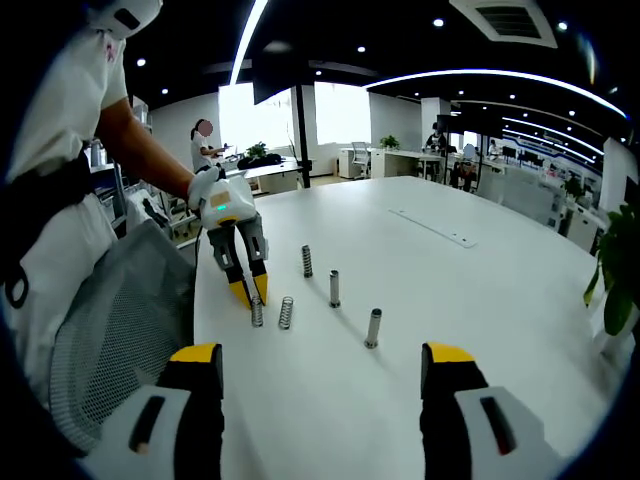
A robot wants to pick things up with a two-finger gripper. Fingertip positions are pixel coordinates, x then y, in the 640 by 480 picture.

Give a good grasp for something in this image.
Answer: [[274, 313], [298, 313]]

